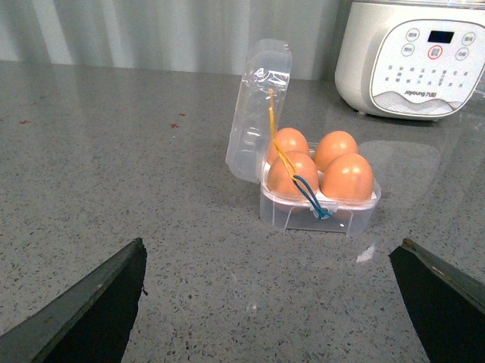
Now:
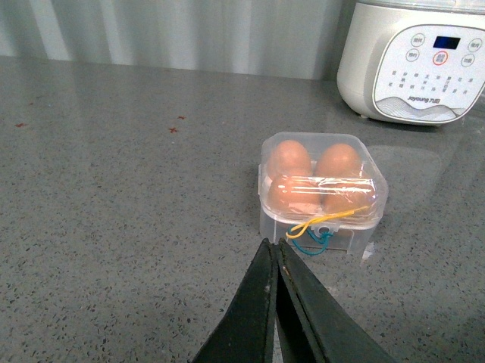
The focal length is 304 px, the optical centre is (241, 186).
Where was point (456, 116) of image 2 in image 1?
[453, 110]
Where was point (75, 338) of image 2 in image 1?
hidden
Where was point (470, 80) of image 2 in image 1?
[466, 73]
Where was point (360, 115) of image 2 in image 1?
[358, 111]
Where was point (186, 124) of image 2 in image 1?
[187, 120]
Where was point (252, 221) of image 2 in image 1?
[252, 207]
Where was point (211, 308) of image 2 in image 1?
[212, 285]
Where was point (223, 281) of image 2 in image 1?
[224, 261]
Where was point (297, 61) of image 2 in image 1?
[295, 62]
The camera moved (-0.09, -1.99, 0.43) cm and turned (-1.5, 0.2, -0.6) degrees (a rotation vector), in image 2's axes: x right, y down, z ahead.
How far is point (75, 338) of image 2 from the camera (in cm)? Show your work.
Same point in image 1: hidden, so can't triangulate
Depth ≈ 17.9 cm
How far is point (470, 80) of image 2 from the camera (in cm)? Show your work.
Same point in image 1: (466, 73)
Lens distortion: small
With the camera's turn undone = (466, 73) rotated by (1.5, -0.2, 0.6) degrees = (468, 67)
Disparity in y = 67 - 80 = -13 px
Pixels from centre = 67 - 186 = -119 px
Depth = (focal length × move down - pixels from centre × move ahead) / disparity = (304 × (-1.99) - (-119) × 0.43) / (-13) = (-604.96 - (-51.17)) / (-13) = -553.79 / (-13) = 42.6 cm
